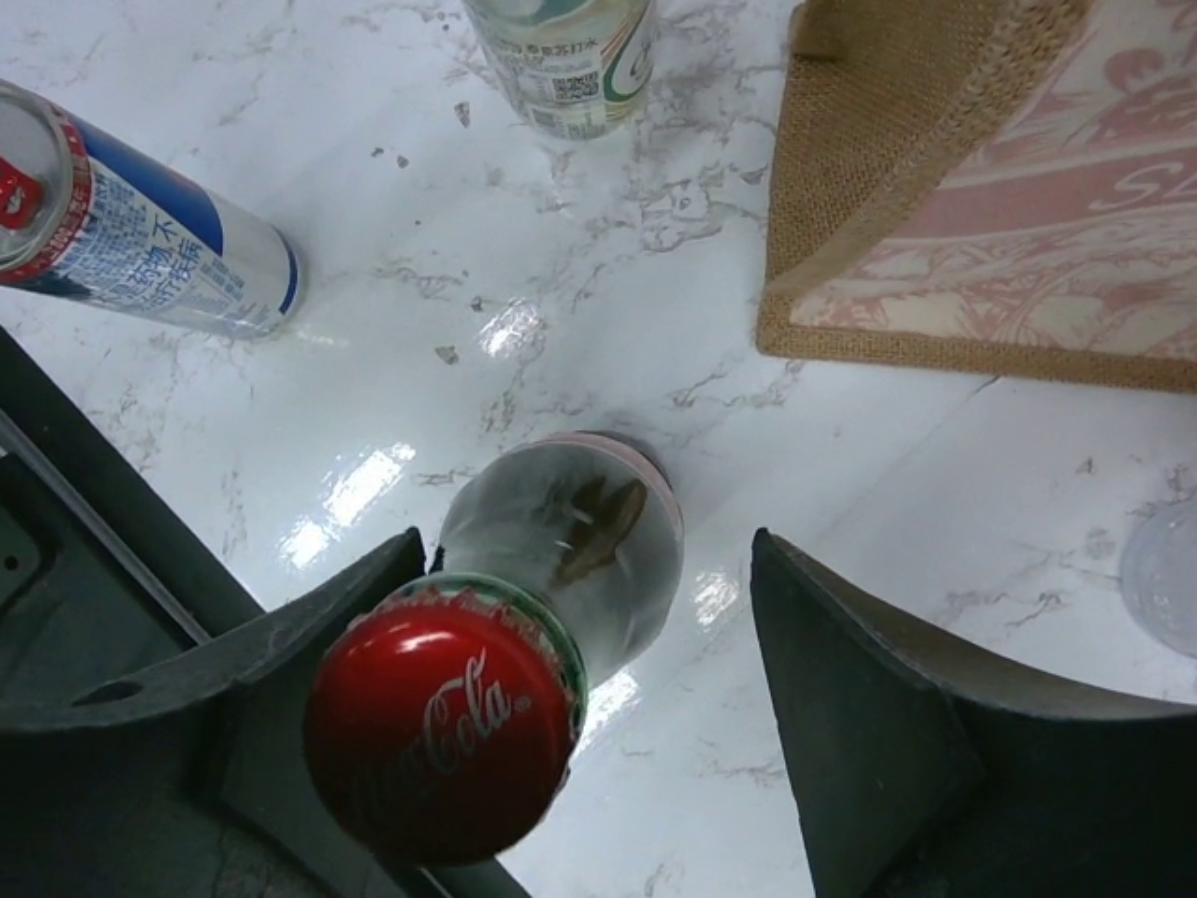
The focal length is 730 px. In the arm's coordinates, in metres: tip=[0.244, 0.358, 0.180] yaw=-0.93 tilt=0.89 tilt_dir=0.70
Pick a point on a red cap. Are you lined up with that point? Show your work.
Red cap: at (442, 721)
Where the gripper would land if it went straight down: (586, 552)
Gap right in the image ~ -0.007 m
Gap up in the image ~ -0.008 m
Image right, in the arm's axes = (cos(yaw), sin(yaw)) = (cos(-0.93), sin(-0.93)) = (0.598, -0.802)
Image up, in the arm's axes = (-sin(yaw), cos(yaw)) = (0.802, 0.598)
Move = gap right * image right + gap up * image up = -0.007 * (0.598, -0.802) + (-0.008) * (0.802, 0.598) = (-0.011, 0.001) m
New position = tip + move = (0.244, 0.358) + (-0.011, 0.001) = (0.233, 0.359) m
Distance to move = sqrt((-0.011)**2 + 0.001**2) = 0.011 m
Lined up (within 0.02 m)? 0.011 < 0.02, so yes
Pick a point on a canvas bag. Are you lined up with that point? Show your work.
Canvas bag: at (982, 210)
Where the gripper would land if it went straight down: (586, 552)
Gap right in the image ~ 0.098 m
Gap up in the image ~ 0.081 m
Image right, in the arm's axes = (cos(yaw), sin(yaw)) = (cos(-0.93), sin(-0.93)) = (0.598, -0.802)
Image up, in the arm's axes = (-sin(yaw), cos(yaw)) = (0.802, 0.598)
Move = gap right * image right + gap up * image up = 0.098 * (0.598, -0.802) + 0.081 * (0.802, 0.598) = (0.124, -0.030) m
New position = tip + move = (0.244, 0.358) + (0.124, -0.030) = (0.368, 0.328) m
Distance to move = sqrt(0.124**2 + (-0.030)**2) = 0.128 m
Lined up (within 0.02 m)? 0.128 >= 0.02, so no
